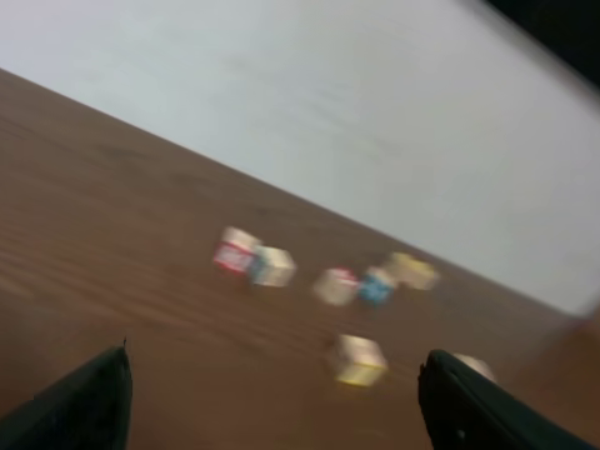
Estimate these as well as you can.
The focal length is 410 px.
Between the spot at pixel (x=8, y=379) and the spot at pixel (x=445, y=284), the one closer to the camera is the spot at pixel (x=8, y=379).
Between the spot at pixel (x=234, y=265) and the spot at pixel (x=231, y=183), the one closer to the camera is the spot at pixel (x=234, y=265).
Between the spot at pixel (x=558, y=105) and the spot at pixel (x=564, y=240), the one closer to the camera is the spot at pixel (x=558, y=105).
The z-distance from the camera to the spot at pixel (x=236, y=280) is 413 millimeters.
